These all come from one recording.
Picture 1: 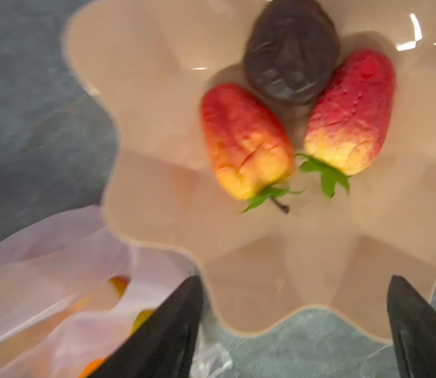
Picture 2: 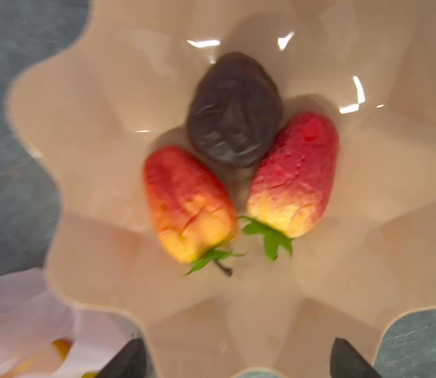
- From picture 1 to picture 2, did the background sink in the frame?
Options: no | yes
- yes
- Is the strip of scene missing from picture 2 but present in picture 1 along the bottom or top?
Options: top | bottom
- bottom
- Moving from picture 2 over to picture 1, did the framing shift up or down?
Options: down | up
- down
